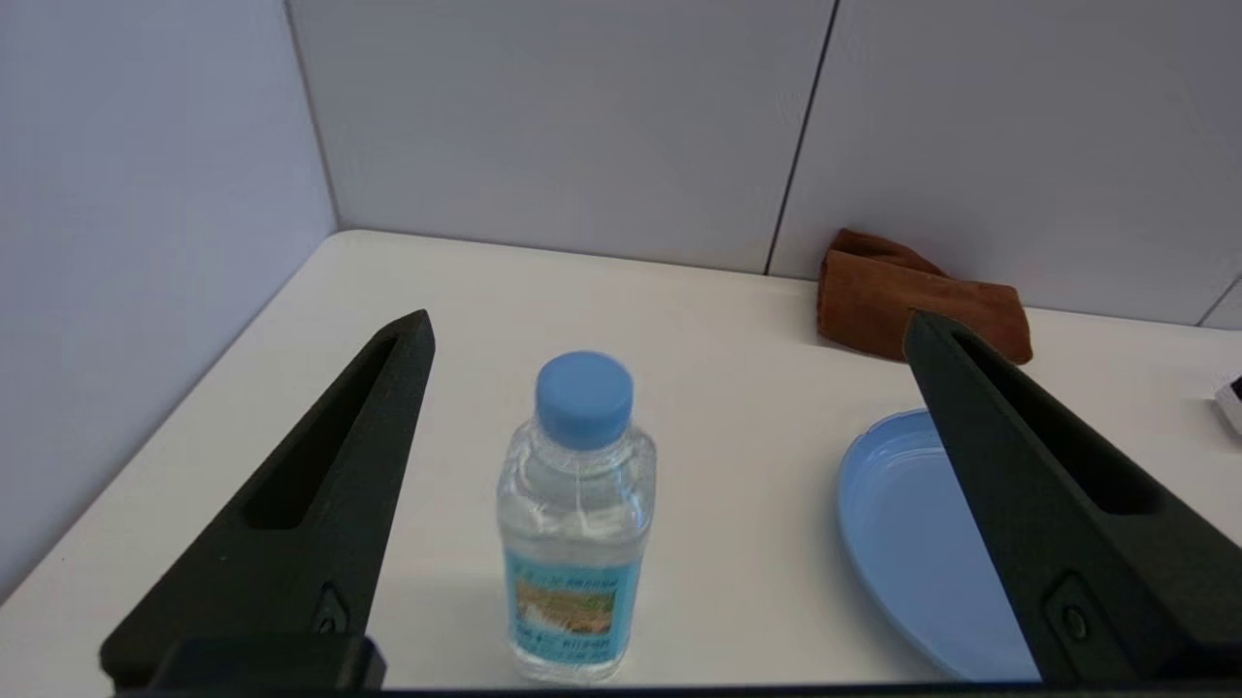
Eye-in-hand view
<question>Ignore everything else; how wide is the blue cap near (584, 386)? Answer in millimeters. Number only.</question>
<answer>30</answer>
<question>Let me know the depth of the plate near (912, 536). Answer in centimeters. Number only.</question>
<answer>37.7</answer>
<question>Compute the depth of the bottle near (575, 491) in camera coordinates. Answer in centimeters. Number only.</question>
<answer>20.9</answer>
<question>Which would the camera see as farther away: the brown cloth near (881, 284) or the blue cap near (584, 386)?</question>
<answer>brown cloth</answer>
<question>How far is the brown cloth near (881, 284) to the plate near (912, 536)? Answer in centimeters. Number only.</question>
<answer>21.6</answer>
